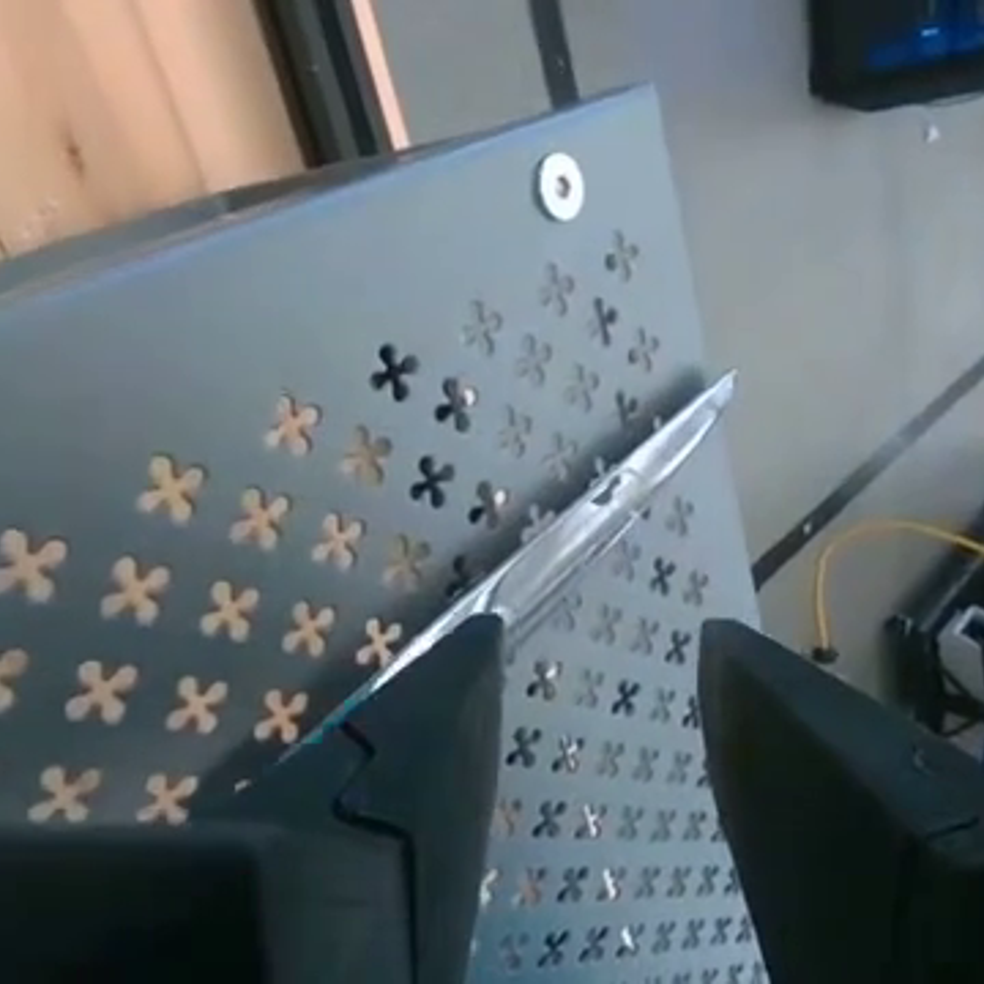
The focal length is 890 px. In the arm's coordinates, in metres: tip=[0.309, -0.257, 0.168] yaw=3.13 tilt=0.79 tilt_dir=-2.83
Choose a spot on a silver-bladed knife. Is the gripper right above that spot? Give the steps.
Silver-bladed knife: at (608, 507)
Going straight down, the gripper lands at: (487, 609)
Offset right in the picture: about 0.026 m
Offset up in the picture: about 0.013 m
Picture right, in the arm's axes = (cos(yaw), sin(yaw)) = (cos(3.13), sin(3.13)) = (-1.000, 0.012)
Picture up, in the arm's axes = (-sin(yaw), cos(yaw)) = (-0.012, -1.000)
Move = offset right * picture right + offset up * picture up = 0.026 * (-1.000, 0.012) + 0.013 * (-0.012, -1.000) = (-0.026, -0.013) m
New position = tip + move = (0.309, -0.257) + (-0.026, -0.013) = (0.283, -0.270) m
Length of the move = sqrt((-0.026)^2 + (-0.013)^2) = 0.029 m
Lined up (within 0.02 m)? 0.029 >= 0.02, so no
